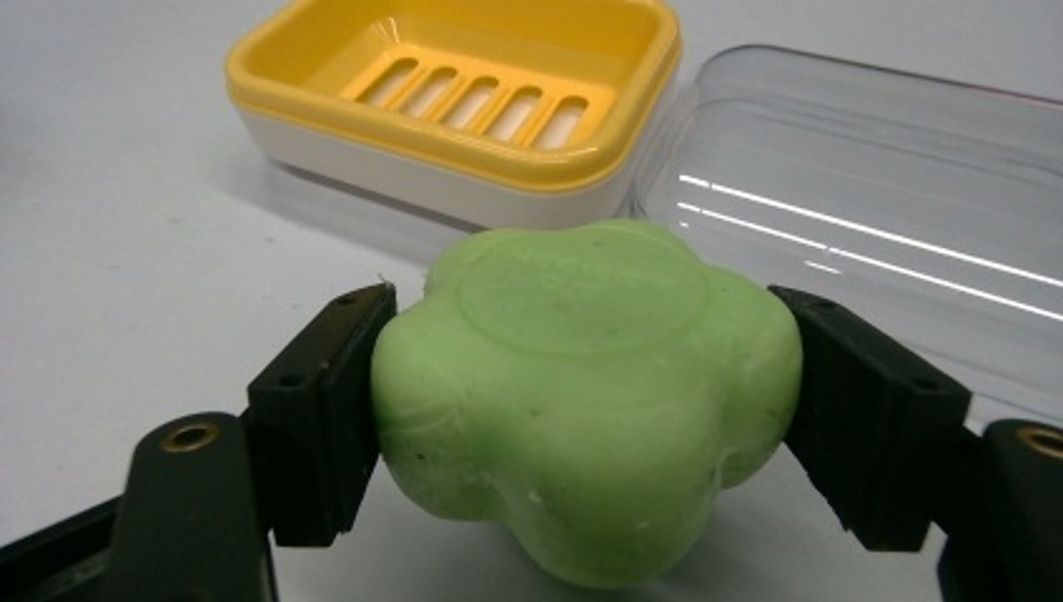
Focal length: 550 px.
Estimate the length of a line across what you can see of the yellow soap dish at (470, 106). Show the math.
Real span ≈ 12.5 cm
Edge pixels: (239, 112), (658, 112)
Apparent span = 658 − 239 = 419 px
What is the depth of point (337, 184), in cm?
18.4
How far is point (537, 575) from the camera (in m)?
0.11
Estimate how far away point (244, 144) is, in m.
0.20
